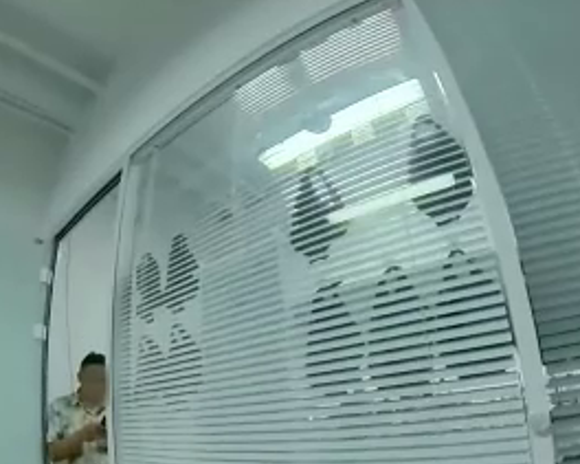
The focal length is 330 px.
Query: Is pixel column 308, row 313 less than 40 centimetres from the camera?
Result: No.
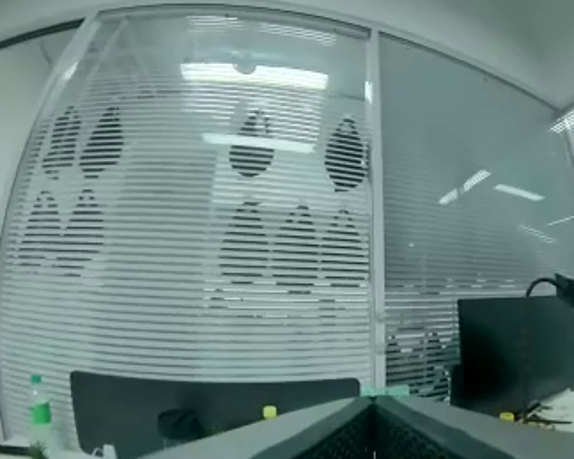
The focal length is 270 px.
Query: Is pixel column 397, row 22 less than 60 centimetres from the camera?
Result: No.
